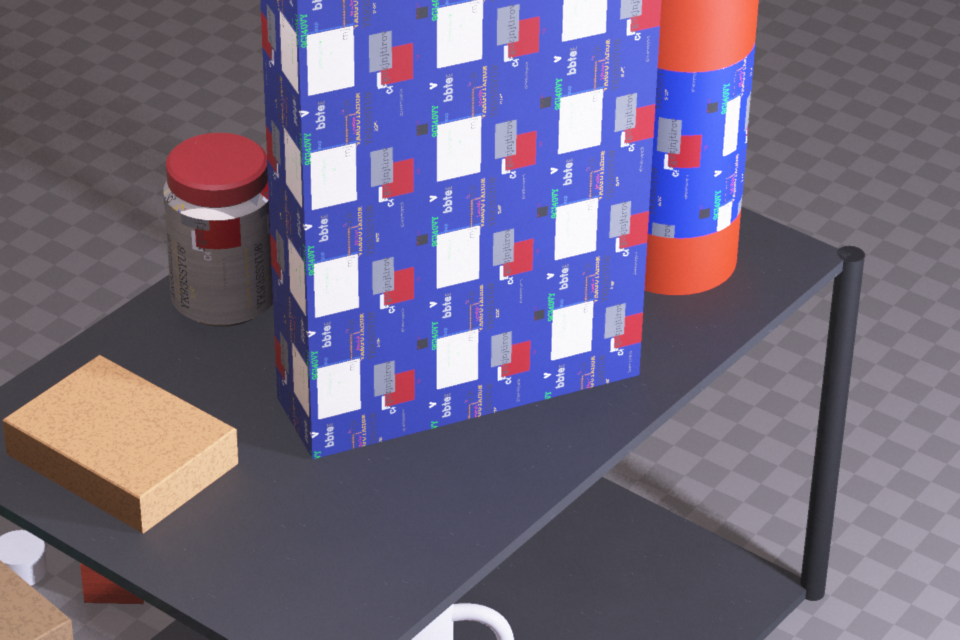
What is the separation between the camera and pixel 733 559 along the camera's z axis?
1.781 meters

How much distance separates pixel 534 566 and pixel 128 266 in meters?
0.449

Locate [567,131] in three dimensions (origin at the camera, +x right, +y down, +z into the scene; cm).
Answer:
(4.4, -9.6, 139.1)

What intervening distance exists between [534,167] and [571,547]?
1.489ft

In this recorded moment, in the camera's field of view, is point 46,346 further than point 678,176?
Yes

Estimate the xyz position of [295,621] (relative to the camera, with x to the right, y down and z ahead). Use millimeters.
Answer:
(-91, 149, 1352)

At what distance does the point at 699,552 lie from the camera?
1.786m

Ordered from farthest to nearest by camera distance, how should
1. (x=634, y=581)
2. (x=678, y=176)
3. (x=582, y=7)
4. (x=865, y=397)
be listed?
1. (x=865, y=397)
2. (x=634, y=581)
3. (x=678, y=176)
4. (x=582, y=7)

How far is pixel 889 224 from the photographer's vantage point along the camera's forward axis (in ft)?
6.885

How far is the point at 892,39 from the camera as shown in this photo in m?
2.316

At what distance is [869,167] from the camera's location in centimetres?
216.1

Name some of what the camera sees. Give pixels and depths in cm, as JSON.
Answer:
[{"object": "cap", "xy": [24, 555], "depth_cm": 175.7}, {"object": "box", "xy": [121, 443], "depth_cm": 142.1}]

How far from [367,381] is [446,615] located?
0.794 ft

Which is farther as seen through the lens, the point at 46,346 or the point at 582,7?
the point at 46,346

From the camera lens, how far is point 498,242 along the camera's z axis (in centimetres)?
141.5

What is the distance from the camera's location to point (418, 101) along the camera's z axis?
1.343 m

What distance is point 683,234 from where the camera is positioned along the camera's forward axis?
1.545 meters

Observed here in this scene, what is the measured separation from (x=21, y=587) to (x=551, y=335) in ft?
1.376
